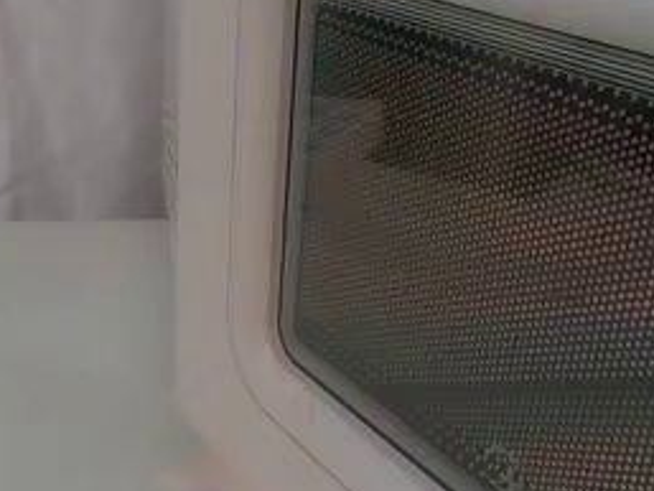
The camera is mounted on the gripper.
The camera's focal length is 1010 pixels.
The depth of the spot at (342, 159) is 296 millimetres.
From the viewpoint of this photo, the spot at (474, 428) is 265 millimetres away.
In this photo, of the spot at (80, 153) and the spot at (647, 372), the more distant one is the spot at (80, 153).
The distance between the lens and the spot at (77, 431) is 404 millimetres.
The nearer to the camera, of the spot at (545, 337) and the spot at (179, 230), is the spot at (545, 337).
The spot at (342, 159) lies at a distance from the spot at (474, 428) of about 86 millimetres.
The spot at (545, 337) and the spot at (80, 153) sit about 485 millimetres from each other.
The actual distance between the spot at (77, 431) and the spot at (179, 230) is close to 101 millimetres.
